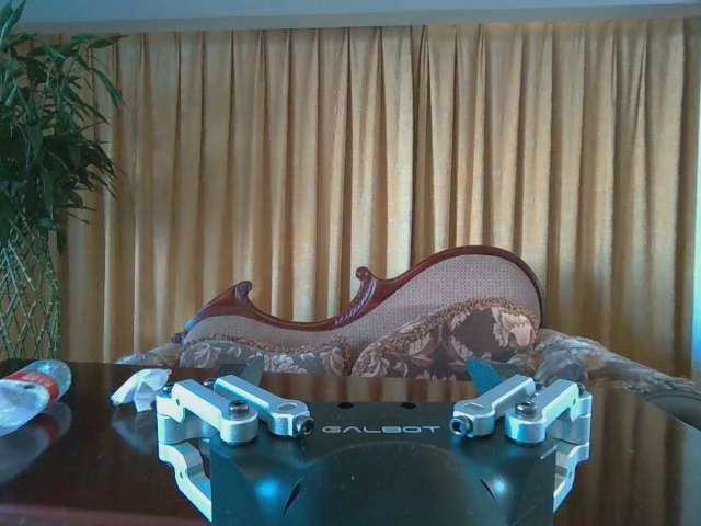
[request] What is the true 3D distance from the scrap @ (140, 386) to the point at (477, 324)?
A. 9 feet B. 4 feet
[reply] B. 4 feet
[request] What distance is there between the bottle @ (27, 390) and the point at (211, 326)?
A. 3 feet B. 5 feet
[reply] B. 5 feet
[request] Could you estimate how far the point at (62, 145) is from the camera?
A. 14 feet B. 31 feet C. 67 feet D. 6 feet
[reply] D. 6 feet
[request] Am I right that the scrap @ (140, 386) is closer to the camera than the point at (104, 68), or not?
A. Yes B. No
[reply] A. Yes
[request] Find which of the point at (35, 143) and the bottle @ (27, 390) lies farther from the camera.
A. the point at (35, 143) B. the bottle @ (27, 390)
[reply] A. the point at (35, 143)
